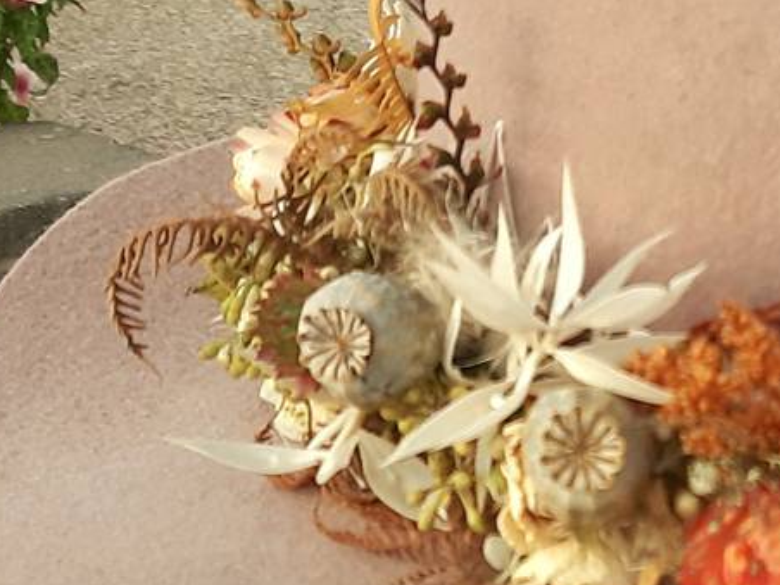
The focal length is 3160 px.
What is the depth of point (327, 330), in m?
0.62
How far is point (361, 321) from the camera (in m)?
0.61
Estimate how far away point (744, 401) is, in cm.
58.4
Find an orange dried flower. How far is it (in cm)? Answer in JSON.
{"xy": [767, 402], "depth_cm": 58.3}
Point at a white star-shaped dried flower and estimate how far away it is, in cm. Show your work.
Location: (544, 323)
Edges: (392, 458), (699, 268)
Apparent span = √((699 − 392)² + (458 − 268)²) = 361 px
True span ≈ 6.9 cm
Depth = focal length × true span ÷ apparent span = 3160 × 6.9 ÷ 361 = 60.4 cm
